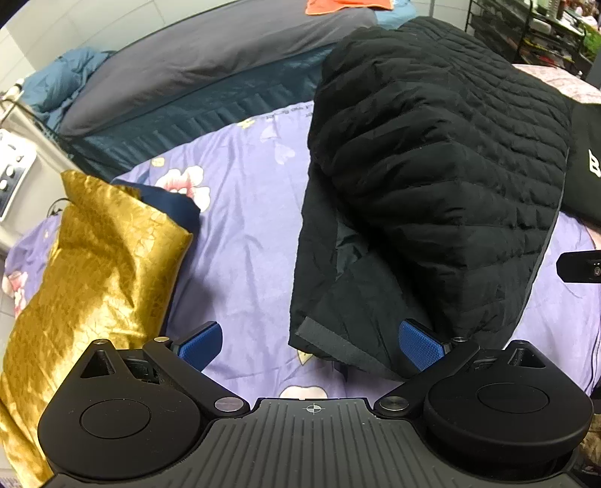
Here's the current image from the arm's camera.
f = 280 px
Input: What is the distance between the camera and the point at <389, 221>?
Output: approximately 7.7 inches
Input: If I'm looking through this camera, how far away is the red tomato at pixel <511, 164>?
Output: no red tomato visible
Input: The point at <492, 209> — depth?
Output: approximately 6.4 inches
